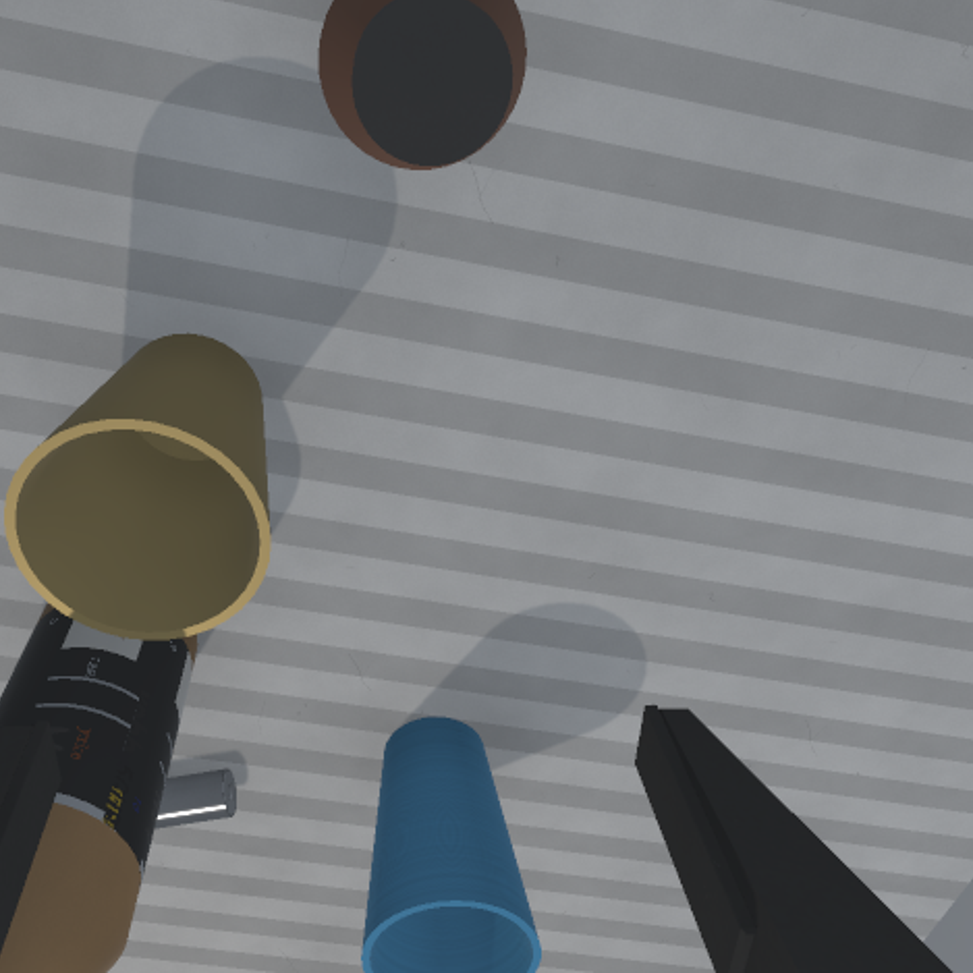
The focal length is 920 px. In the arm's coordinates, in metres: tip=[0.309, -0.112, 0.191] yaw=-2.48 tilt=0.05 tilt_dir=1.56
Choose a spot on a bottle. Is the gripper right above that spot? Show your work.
Bottle: pixel (422, 65)
Spot straight below the gripper: (359, 281)
Gap right in the picture: about 0.013 m
Gap up in the picture: about 0.079 m
Picture right, in the arm's axes = (cos(yaw), sin(yaw)) = (cos(-2.48), sin(-2.48)) = (-0.789, -0.614)
Picture up, in the arm's axes = (-sin(yaw), cos(yaw)) = (0.614, -0.789)
Move = gap right * picture right + gap up * picture up = 0.013 * (-0.789, -0.614) + 0.079 * (0.614, -0.789) = (0.038, -0.070) m
New position = tip + move = (0.309, -0.112) + (0.038, -0.070) = (0.347, -0.182) m
Length of the move = sqrt(0.038^2 + (-0.070)^2) = 0.080 m
Lined up (within 0.02 m)? 0.080 >= 0.02, so no
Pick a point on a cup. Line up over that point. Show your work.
Cup: pixel (150, 496)
Spot straight below the gripper: (359, 281)
Gap right in the picture: about -0.072 m
Gap up in the picture: about -0.066 m
Picture right, in the arm's axes = (cos(yaw), sin(yaw)) = (cos(-2.48), sin(-2.48)) = (-0.789, -0.614)
Picture up, in the arm's axes = (-sin(yaw), cos(yaw)) = (0.614, -0.789)
Move = gap right * picture right + gap up * picture up = -0.072 * (-0.789, -0.614) + (-0.066) * (0.614, -0.789) = (0.016, 0.096) m
New position = tip + move = (0.309, -0.112) + (0.016, 0.096) = (0.325, -0.016) m
Length of the move = sqrt(0.016^2 + 0.096^2) = 0.097 m
Lined up to begin with (within 0.02 m)? 0.097 >= 0.02, so no
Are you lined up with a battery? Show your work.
Battery: pixel (198, 797)
Spot straight below the gripper: (359, 281)
Gap right in the picture: about -0.072 m
Gap up in the picture: about -0.228 m
Picture right, in the arm's axes = (cos(yaw), sin(yaw)) = (cos(-2.48), sin(-2.48)) = (-0.789, -0.614)
Picture up, in the arm's axes = (-sin(yaw), cos(yaw)) = (0.614, -0.789)
Move = gap right * picture right + gap up * picture up = -0.072 * (-0.789, -0.614) + (-0.228) * (0.614, -0.789) = (-0.083, 0.224) m
New position = tip + move = (0.309, -0.112) + (-0.083, 0.224) = (0.226, 0.112) m
Length of the move = sqrt((-0.083)^2 + 0.224^2) = 0.239 m
Lined up (within 0.02 m)? 0.239 >= 0.02, so no
